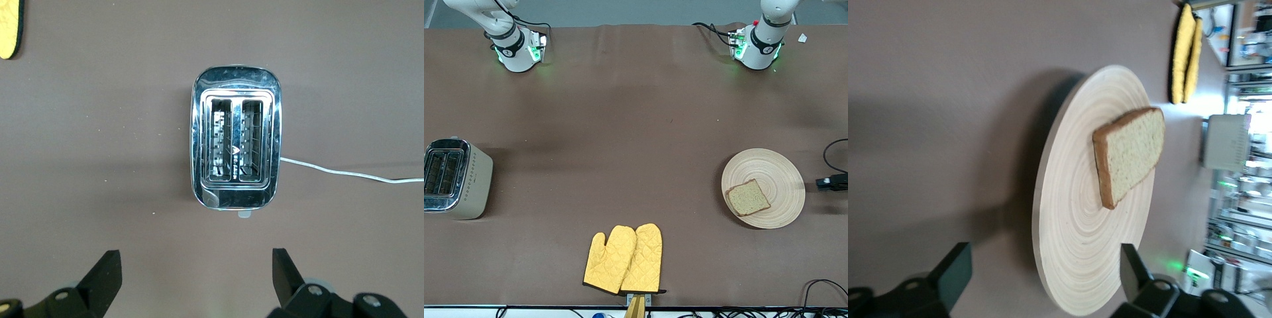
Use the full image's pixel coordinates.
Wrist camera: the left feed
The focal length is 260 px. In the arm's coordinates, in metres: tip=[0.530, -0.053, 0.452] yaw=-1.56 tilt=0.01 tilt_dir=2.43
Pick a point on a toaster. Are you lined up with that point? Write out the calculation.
Toaster: at (236, 154)
Spot straight below the gripper: (207, 174)
Gap right in the image ≈ 0.051 m
Gap up in the image ≈ 0.033 m
Image right, in the arm's axes = (cos(yaw), sin(yaw)) = (cos(-1.56), sin(-1.56)) = (0.011, -1.000)
Image up, in the arm's axes = (-sin(yaw), cos(yaw)) = (1.000, 0.011)
Move = gap right * image right + gap up * image up = 0.051 * (0.011, -1.000) + 0.033 * (1.000, 0.011) = (0.034, -0.051) m
Goal = tip + move = (0.530, -0.053) + (0.034, -0.051) = (0.564, -0.104) m
Length of the move = sqrt(0.034^2 + (-0.051)^2) = 0.061 m
Lined up (within 0.02 m)? 0.061 >= 0.02, so no
